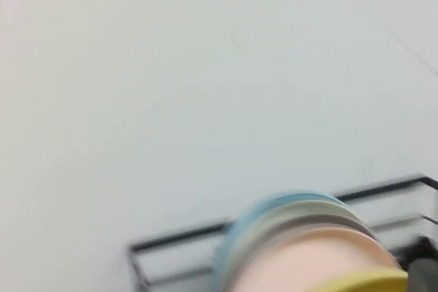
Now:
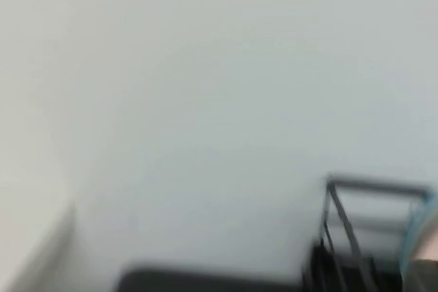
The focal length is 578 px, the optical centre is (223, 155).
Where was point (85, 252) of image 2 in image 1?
out of view
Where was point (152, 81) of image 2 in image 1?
out of view
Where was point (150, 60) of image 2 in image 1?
out of view
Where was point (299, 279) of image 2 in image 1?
out of view
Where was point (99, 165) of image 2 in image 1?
out of view
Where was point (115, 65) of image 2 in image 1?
out of view
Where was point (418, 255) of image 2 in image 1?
out of view
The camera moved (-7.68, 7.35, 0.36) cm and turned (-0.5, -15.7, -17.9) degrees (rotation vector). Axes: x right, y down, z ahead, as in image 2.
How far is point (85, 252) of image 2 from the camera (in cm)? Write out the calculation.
In image 1: out of view, so can't triangulate
Depth: about 72.9 cm
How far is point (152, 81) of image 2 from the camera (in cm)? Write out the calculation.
In image 1: out of view, so can't triangulate
Depth: about 64.4 cm
